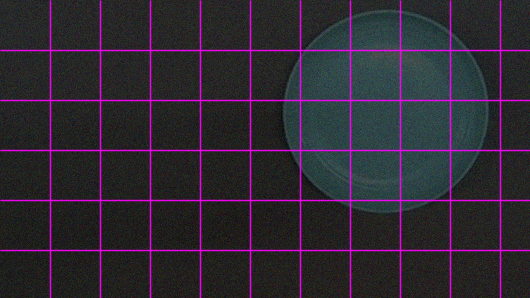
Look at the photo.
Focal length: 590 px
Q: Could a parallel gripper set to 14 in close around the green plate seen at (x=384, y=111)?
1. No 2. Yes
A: 2
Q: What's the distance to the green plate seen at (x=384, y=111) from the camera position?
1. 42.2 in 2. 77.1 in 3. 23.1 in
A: 3
